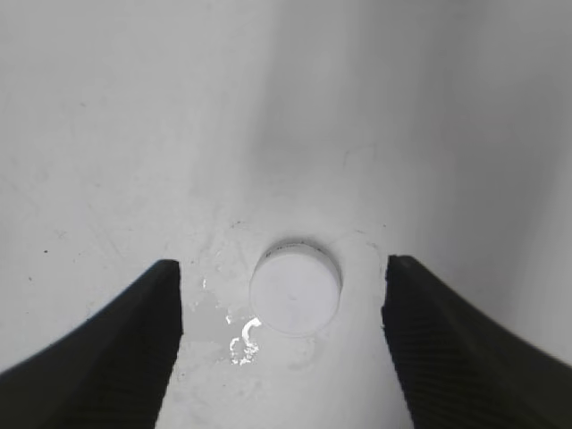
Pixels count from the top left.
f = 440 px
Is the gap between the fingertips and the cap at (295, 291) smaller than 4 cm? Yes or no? No
